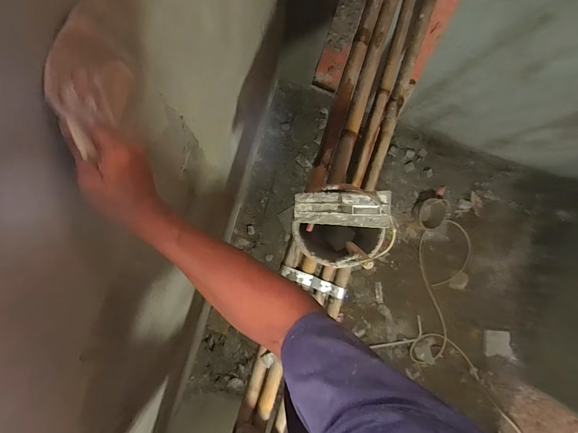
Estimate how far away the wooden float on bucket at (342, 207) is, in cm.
89.3
